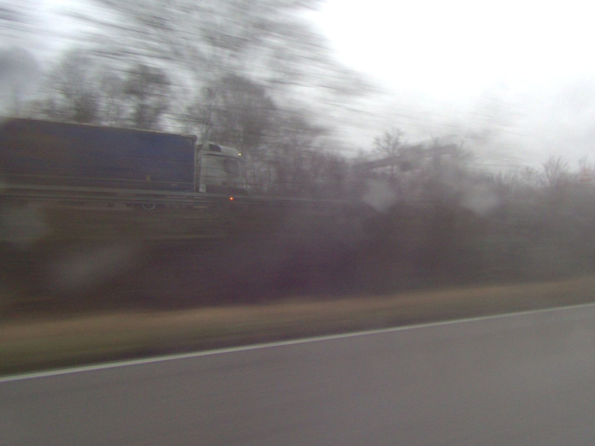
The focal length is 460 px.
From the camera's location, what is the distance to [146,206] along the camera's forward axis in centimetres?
1027

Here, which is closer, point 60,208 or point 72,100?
point 60,208

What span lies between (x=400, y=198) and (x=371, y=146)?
10.5 ft

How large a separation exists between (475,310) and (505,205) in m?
9.14

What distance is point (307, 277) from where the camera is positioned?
447 inches

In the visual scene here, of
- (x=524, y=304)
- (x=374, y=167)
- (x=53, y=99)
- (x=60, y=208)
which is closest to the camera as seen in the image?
(x=524, y=304)

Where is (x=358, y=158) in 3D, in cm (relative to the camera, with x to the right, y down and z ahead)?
(177, -179, 1307)

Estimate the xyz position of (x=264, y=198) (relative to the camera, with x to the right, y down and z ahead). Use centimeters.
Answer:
(-79, -59, 1141)

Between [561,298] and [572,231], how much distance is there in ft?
33.5

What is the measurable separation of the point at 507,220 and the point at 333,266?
7.37 m

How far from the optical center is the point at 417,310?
23.4 ft

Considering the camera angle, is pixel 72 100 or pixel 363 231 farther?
pixel 363 231

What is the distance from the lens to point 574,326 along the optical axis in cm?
626

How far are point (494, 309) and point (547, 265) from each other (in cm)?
799

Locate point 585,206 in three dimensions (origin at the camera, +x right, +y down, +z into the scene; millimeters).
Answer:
(11215, -603, 16759)

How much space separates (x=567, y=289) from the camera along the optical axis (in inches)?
372

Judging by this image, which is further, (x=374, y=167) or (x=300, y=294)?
(x=374, y=167)

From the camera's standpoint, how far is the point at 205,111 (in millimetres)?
12532

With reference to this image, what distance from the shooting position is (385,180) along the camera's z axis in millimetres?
13547

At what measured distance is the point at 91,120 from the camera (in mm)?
11593

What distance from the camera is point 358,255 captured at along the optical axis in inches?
477

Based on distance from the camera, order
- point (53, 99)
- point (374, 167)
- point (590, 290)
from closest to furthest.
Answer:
point (590, 290)
point (53, 99)
point (374, 167)

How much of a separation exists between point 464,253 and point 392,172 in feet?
10.7
